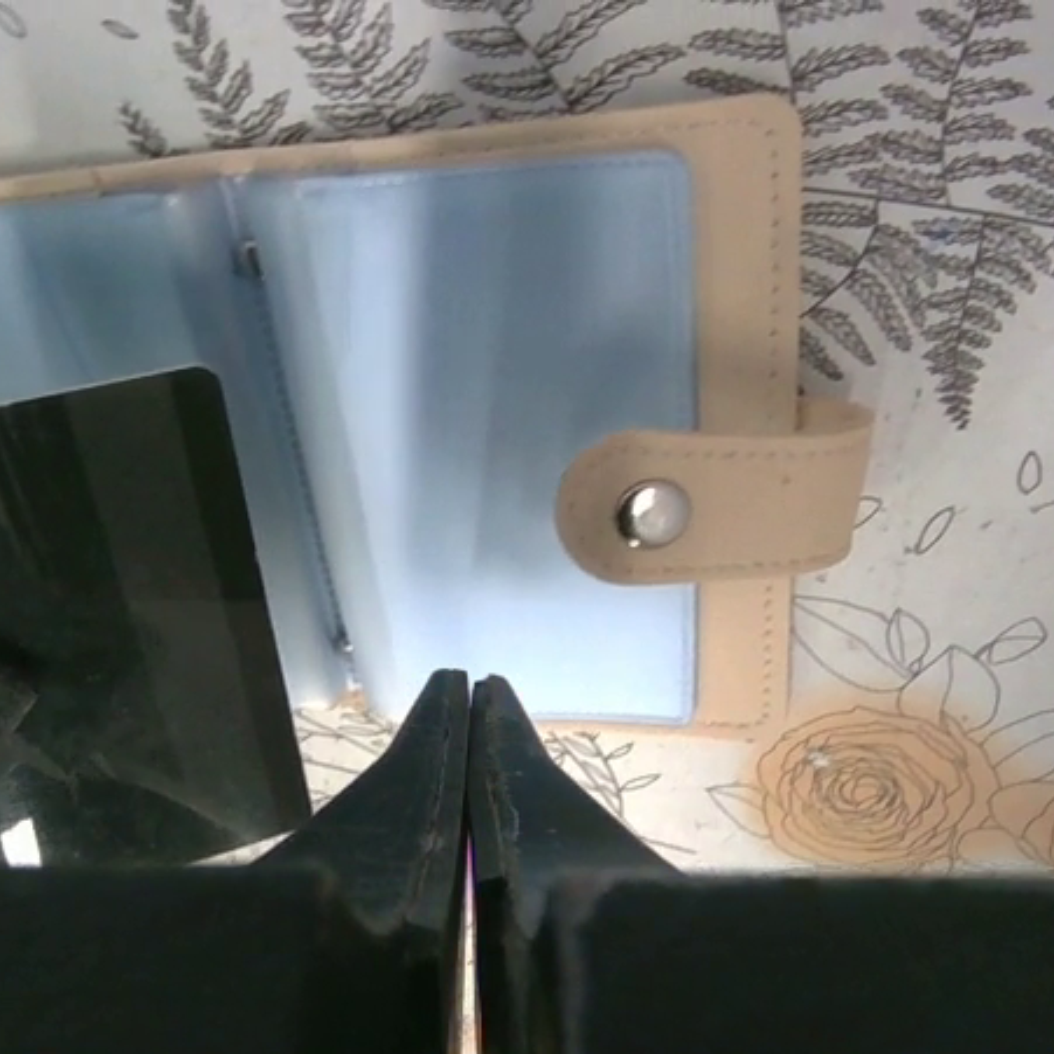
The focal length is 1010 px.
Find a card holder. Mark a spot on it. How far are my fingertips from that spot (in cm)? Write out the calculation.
Where the fingertips would meet: pixel (471, 697), depth ≈ 14.9 cm
Card holder: pixel (484, 304), depth ≈ 14.2 cm
Ahead = object depth - fingertip depth = 14.2 - 14.9 = -0.7 cm
Right of the fingertips ≈ 0.2 cm
Down from the fingertips ≈ -5.6 cm
Straight-line distance = sqrt(ahead^2 + right^2 + down^2) = sqrt((-0.7)^2 + 0.2^2 + (-5.6)^2) = 5.6 cm
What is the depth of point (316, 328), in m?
0.151
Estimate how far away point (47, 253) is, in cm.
15.5
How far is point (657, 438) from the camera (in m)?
0.126
